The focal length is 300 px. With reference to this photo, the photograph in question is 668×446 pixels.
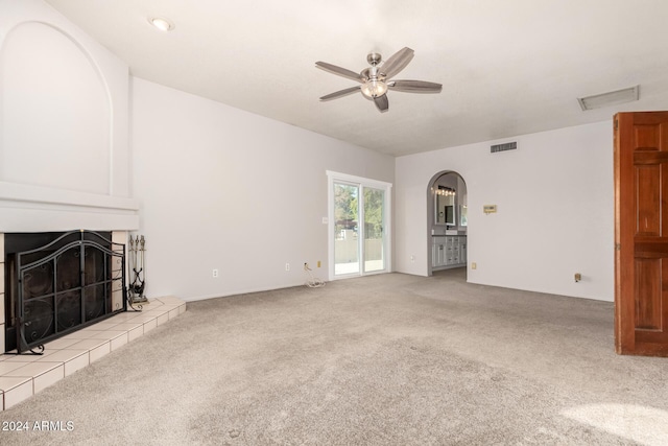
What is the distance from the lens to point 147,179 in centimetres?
369

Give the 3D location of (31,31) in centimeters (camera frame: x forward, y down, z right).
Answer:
(234, -148, -234)

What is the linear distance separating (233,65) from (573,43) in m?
3.33

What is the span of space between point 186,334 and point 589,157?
6107mm

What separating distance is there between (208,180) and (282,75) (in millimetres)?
1761

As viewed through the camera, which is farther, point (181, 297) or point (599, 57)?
point (181, 297)

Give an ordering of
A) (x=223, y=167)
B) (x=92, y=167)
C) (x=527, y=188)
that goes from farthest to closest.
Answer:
(x=527, y=188)
(x=223, y=167)
(x=92, y=167)

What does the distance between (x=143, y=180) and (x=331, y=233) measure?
319 centimetres

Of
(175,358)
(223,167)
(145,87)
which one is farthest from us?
(223,167)

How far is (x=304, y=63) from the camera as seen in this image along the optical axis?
318cm

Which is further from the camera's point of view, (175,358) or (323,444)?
(175,358)

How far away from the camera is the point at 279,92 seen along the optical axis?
154 inches

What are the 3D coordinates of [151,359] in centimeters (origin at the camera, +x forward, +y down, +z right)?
(228, 103, -137)

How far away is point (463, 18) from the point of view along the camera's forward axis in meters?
2.47

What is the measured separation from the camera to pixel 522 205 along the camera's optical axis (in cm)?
541

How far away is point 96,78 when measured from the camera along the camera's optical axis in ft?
9.61

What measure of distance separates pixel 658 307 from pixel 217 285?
15.4ft

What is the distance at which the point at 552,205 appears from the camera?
5094 millimetres

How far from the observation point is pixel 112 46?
2.99 meters

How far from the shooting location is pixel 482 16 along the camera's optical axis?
245cm

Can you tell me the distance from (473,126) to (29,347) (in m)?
5.92

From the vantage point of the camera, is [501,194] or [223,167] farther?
[501,194]

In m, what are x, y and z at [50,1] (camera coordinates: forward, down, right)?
(2.39, -1.75, -2.25)
